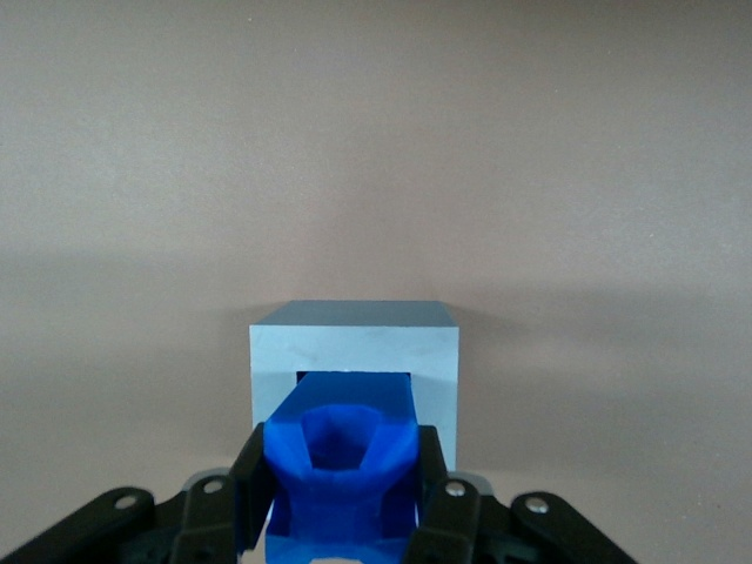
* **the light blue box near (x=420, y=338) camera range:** 8 inches
